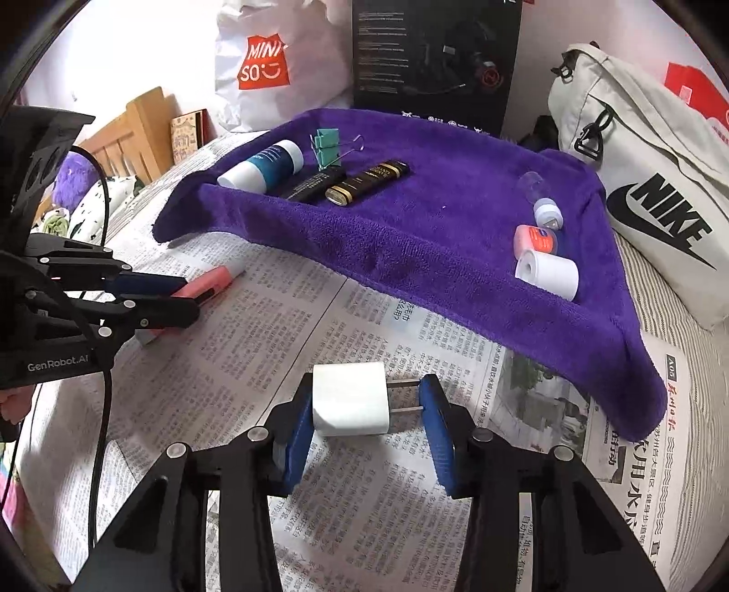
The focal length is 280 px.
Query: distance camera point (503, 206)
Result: 20.6 centimeters
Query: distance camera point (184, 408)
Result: 11.6 centimeters
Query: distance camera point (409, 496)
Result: 9.7 centimeters
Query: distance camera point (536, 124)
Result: 30.1 centimeters
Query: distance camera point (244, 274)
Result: 17.1 centimeters
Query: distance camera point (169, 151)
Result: 58.7 centimeters
